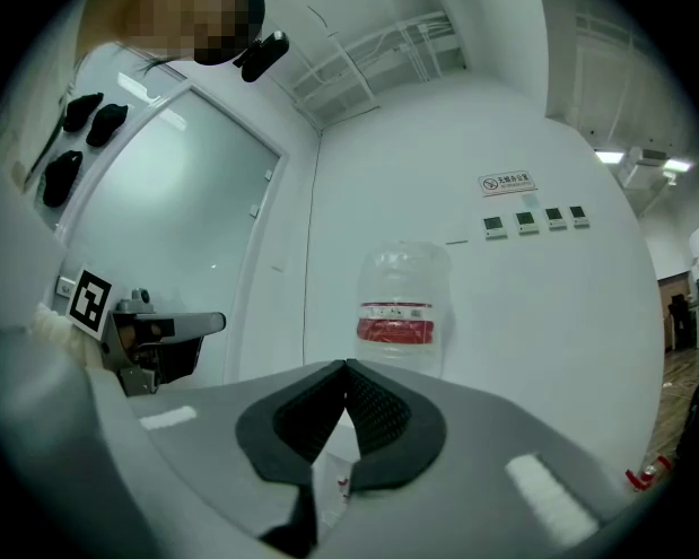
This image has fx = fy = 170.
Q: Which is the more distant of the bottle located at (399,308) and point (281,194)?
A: Point (281,194)
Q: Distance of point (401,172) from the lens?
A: 860 millimetres
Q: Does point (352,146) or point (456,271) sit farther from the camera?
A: Point (352,146)
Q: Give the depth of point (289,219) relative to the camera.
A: 1198 millimetres
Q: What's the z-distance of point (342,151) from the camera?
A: 1223 millimetres
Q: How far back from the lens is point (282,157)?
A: 1188 millimetres
